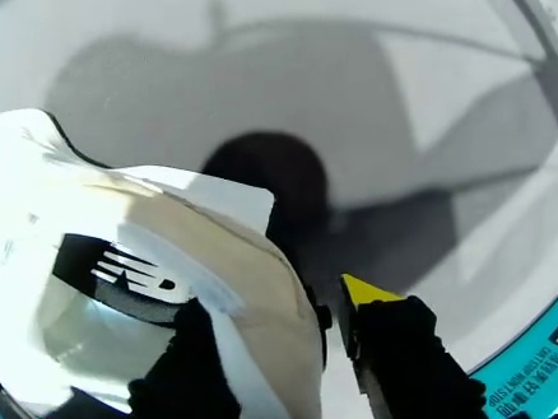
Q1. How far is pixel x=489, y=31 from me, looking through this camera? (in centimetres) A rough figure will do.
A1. Roughly 14 cm

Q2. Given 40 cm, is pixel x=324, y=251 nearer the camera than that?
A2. Yes

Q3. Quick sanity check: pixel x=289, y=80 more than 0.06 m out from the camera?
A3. Yes

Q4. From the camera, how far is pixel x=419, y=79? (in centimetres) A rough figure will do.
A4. Roughly 15 cm

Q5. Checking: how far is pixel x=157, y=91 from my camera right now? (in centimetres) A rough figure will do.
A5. Roughly 13 cm

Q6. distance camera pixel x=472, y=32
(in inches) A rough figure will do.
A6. Roughly 6 in

